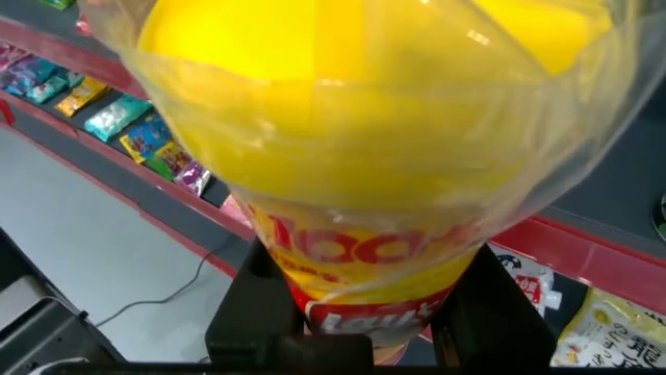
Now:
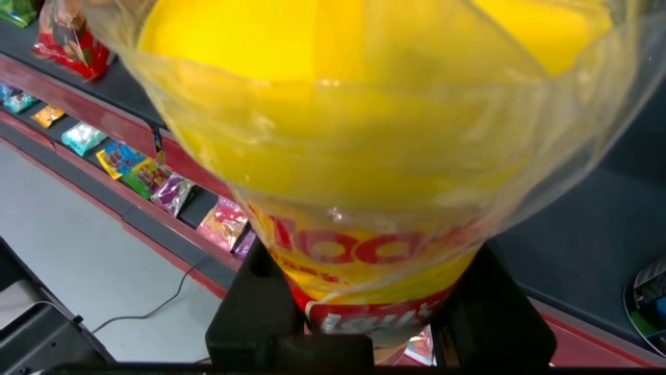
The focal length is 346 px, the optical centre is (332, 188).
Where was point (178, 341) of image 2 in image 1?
[196, 324]
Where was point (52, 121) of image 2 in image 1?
[74, 110]
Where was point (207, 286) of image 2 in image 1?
[225, 271]
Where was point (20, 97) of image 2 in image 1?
[42, 87]
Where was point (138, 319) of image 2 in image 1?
[157, 303]
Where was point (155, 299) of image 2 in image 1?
[173, 284]
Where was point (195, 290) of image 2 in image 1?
[213, 274]
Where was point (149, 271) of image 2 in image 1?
[166, 258]
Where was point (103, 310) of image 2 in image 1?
[118, 299]
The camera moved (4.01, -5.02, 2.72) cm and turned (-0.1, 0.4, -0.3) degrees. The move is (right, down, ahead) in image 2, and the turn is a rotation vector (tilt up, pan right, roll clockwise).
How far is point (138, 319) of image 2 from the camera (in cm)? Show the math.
In image 1: (157, 303)
Lens distortion: small
Corrected for the turn = (157, 303) rotated by (0.1, -0.4, 0.3) degrees = (153, 302)
Parallax in y = 302 - 319 = -17 px
Pixels from centre = 302 - 188 = 114 px
Depth = (focal length * move down - pixels from centre * move ahead) / parallax = (346 * (-5.02) - 114 * 2.72) / (-17) = (-1736.92 - 310.08) / (-17) = -2047 / (-17) = 120.4 cm
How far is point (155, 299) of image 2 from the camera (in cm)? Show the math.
In image 1: (173, 284)
Lens distortion: small
Corrected for the turn = (173, 284) rotated by (0.1, -0.4, 0.3) degrees = (170, 283)
Parallax in y = 283 - 299 = -16 px
Pixels from centre = 283 - 188 = 95 px
Depth = (focal length * move down - pixels from centre * move ahead) / parallax = (346 * (-5.02) - 95 * 2.72) / (-16) = (-1736.92 - 258.4) / (-16) = -1995.32 / (-16) = 124.7 cm
